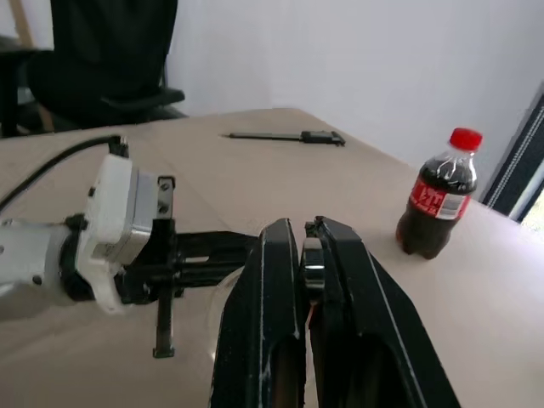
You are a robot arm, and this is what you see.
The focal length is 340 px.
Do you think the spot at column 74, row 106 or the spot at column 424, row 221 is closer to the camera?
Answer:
spot at column 424, row 221
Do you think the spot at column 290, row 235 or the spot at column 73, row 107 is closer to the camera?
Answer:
spot at column 290, row 235
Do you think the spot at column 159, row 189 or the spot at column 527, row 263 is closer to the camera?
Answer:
spot at column 159, row 189
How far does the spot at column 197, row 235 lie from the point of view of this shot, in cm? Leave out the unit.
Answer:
23.4
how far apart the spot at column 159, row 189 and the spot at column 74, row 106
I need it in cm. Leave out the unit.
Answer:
87.9
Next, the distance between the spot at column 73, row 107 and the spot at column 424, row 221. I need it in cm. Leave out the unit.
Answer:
93.7
